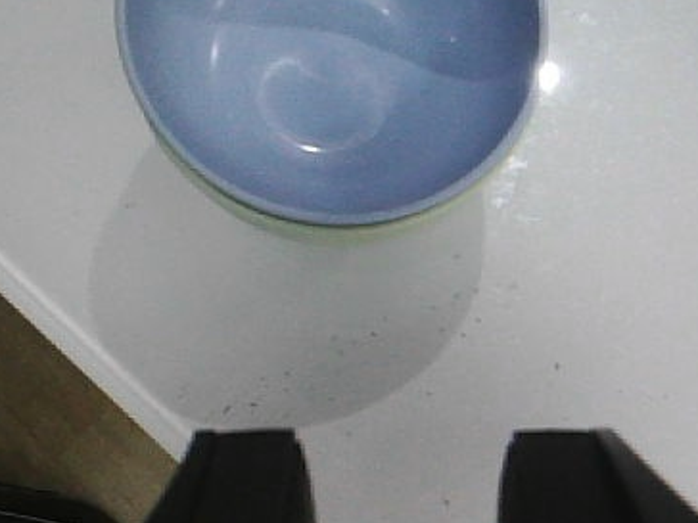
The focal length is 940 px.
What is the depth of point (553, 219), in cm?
35.4
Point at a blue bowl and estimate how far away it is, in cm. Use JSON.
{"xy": [332, 0], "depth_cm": 35.1}
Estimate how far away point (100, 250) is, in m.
0.345
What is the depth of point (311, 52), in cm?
35.1
